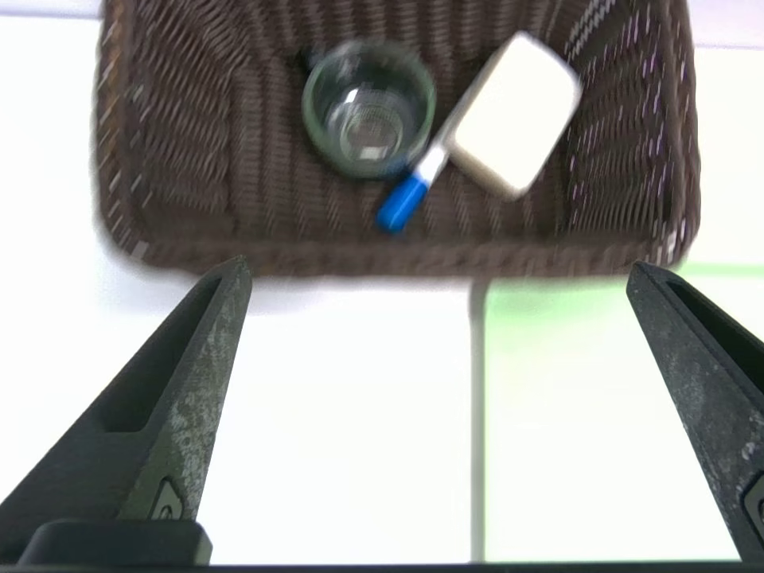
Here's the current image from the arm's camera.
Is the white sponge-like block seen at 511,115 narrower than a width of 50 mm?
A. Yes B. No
B.

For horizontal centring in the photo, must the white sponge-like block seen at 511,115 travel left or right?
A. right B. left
B.

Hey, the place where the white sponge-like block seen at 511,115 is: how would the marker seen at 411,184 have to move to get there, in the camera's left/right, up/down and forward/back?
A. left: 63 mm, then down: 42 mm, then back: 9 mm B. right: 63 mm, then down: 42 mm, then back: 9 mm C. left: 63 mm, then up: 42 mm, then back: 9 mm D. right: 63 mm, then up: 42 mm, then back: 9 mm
D.

